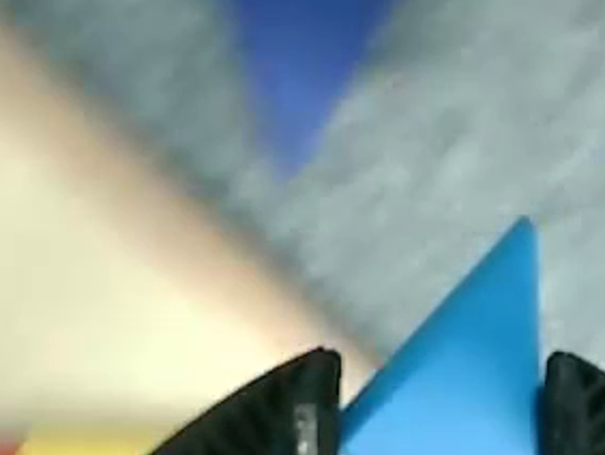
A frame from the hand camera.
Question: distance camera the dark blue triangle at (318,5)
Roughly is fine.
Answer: about 164 millimetres

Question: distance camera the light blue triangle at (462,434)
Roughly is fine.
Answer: about 113 millimetres

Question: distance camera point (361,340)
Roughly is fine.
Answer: about 190 millimetres

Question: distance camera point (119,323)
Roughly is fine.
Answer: about 192 millimetres

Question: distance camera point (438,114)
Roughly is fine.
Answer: about 176 millimetres

